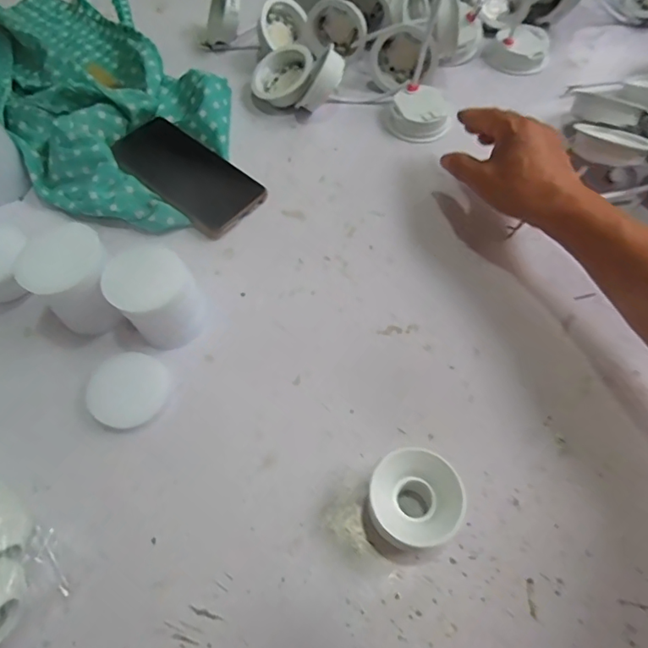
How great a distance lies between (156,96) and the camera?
540 millimetres

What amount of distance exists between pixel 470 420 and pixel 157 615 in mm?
254

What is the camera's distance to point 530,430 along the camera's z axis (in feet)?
1.291

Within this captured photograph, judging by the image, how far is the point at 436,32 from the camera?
52.8 centimetres

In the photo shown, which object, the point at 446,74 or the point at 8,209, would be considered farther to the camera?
the point at 446,74

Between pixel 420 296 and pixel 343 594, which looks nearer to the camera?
pixel 343 594

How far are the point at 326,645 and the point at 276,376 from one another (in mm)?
184

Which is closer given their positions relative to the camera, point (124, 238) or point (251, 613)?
point (251, 613)

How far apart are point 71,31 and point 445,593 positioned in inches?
28.97

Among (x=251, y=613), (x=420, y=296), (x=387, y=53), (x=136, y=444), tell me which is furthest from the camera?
(x=387, y=53)

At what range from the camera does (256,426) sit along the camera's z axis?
1.289ft

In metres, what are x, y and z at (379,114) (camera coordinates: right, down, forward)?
(0.061, -0.231, 0.562)

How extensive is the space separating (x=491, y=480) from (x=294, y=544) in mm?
145

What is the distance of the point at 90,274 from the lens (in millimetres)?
378

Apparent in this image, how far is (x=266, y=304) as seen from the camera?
17.47 inches

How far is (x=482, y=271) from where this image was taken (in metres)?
0.463

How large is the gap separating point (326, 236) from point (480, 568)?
0.293m

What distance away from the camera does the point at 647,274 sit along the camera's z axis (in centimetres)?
34.7

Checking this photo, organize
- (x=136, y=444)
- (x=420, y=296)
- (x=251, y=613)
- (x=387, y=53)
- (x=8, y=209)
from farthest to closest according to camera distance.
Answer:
(x=387, y=53) → (x=8, y=209) → (x=420, y=296) → (x=136, y=444) → (x=251, y=613)

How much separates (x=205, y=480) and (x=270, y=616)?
9.8cm

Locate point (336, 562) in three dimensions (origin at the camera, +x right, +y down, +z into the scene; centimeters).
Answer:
(0.8, 15.8, 35.0)

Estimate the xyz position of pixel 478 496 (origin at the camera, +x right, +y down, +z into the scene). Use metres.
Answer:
(0.108, 0.121, 0.372)

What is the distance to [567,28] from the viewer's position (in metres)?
0.630
